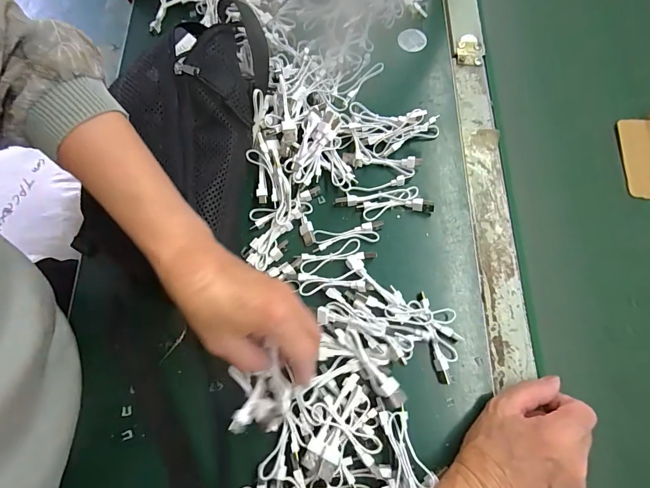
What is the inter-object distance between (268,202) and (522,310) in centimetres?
26.9

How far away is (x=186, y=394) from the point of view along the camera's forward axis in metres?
0.336

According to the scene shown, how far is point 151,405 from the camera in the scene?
1.100 feet

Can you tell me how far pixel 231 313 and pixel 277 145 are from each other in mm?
202

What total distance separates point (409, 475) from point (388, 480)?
2.3 cm

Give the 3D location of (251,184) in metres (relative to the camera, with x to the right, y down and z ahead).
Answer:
(-0.076, -0.062, 0.387)

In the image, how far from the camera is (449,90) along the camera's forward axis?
0.434 metres

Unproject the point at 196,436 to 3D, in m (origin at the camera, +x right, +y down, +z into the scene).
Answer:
(-0.112, 0.167, 0.323)

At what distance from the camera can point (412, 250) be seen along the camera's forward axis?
37.4 centimetres

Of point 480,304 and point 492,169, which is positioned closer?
point 480,304

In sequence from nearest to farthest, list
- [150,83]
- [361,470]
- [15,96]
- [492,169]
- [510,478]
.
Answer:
[15,96]
[510,478]
[361,470]
[150,83]
[492,169]

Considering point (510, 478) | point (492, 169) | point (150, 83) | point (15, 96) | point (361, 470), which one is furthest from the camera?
point (492, 169)

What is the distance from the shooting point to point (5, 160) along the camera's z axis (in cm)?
95.9

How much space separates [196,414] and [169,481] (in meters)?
0.053

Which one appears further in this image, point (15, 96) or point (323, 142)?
point (323, 142)

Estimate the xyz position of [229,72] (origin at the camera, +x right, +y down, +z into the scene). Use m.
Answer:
(-0.094, -0.168, 0.366)

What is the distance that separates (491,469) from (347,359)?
0.441ft

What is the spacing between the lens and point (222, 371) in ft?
1.116

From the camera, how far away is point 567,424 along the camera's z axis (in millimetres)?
277

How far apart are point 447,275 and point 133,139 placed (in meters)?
0.295

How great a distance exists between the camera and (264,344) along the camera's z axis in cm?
30.7

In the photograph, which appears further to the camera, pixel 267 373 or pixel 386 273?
pixel 386 273

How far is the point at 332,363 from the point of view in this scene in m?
0.334
